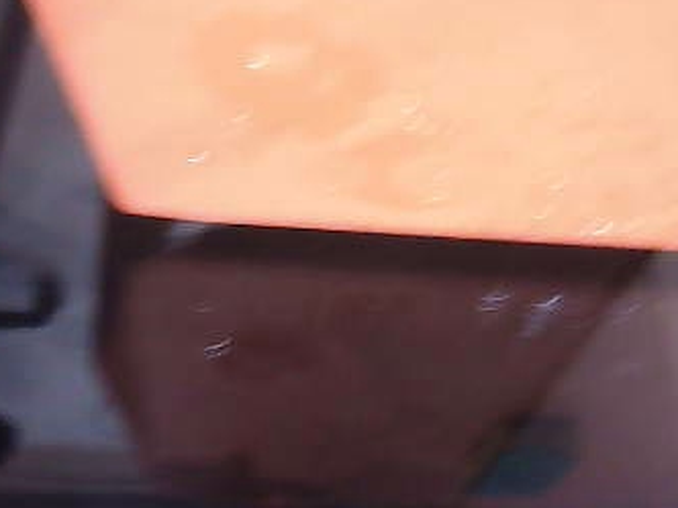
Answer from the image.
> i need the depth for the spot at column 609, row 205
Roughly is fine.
around 47 centimetres
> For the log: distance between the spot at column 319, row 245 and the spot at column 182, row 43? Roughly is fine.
around 19 centimetres
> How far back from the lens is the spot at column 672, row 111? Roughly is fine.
around 41 centimetres
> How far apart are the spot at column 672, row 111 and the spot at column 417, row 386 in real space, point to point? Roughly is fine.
around 35 centimetres
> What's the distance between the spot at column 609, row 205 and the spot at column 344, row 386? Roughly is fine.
around 29 centimetres
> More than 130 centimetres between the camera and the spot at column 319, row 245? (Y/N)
N
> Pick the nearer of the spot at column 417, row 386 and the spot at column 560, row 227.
the spot at column 560, row 227
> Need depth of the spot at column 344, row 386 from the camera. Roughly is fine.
around 70 centimetres
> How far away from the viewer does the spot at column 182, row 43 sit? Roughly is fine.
around 38 centimetres
